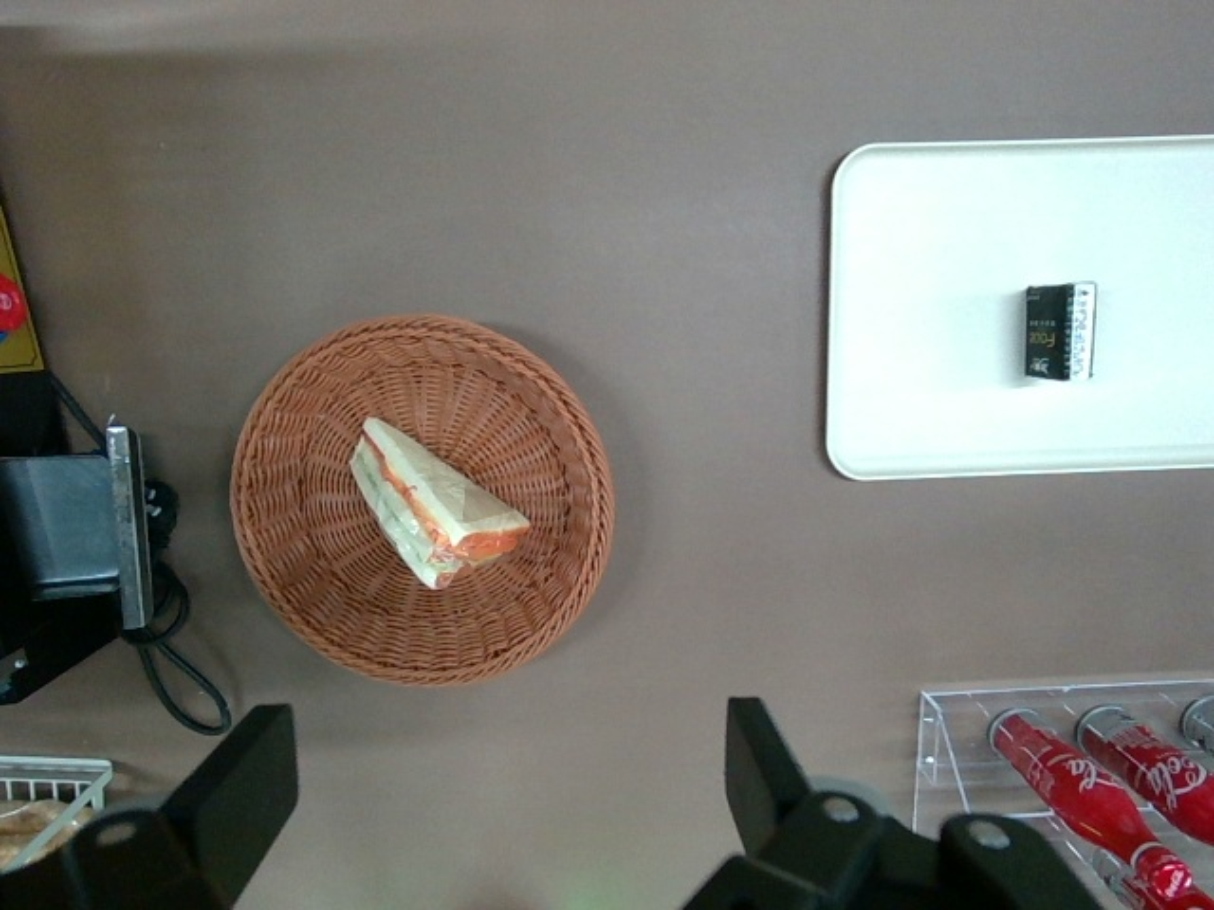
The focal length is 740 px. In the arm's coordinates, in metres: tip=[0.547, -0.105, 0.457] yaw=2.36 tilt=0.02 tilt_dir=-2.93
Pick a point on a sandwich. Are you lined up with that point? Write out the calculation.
Sandwich: pixel (433, 503)
Spot straight below the gripper: (588, 454)
Error right in the image: about -0.107 m
Error up in the image: about -0.026 m
Image right, in the arm's axes = (cos(yaw), sin(yaw)) = (cos(2.36), sin(2.36)) = (-0.710, 0.704)
Image up, in the arm's axes = (-sin(yaw), cos(yaw)) = (-0.704, -0.710)
Move = error right * image right + error up * image up = -0.107 * (-0.710, 0.704) + (-0.026) * (-0.704, -0.710) = (0.094, -0.057) m
Target = tip + move = (0.547, -0.105) + (0.094, -0.057) = (0.641, -0.162) m
Length of the move = sqrt(0.094^2 + (-0.057)^2) = 0.110 m
Lined up (within 0.02 m)? 0.110 >= 0.02, so no
